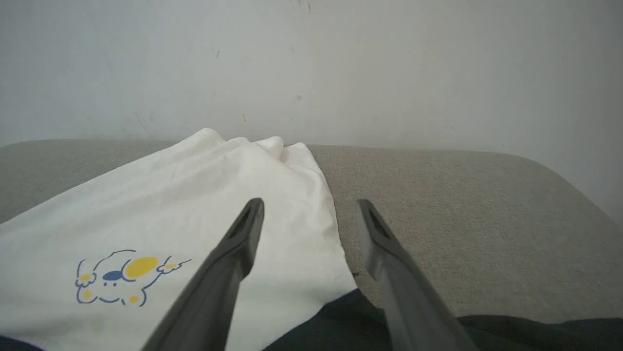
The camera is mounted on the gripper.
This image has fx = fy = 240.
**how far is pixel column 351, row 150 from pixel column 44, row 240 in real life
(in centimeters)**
38.8 cm

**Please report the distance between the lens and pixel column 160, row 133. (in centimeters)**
58.9 cm

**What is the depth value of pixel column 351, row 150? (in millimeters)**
387 mm

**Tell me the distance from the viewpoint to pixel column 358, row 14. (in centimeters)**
38.8 cm

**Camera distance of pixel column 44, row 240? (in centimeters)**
23.2 cm

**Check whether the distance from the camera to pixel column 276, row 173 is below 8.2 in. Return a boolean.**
false

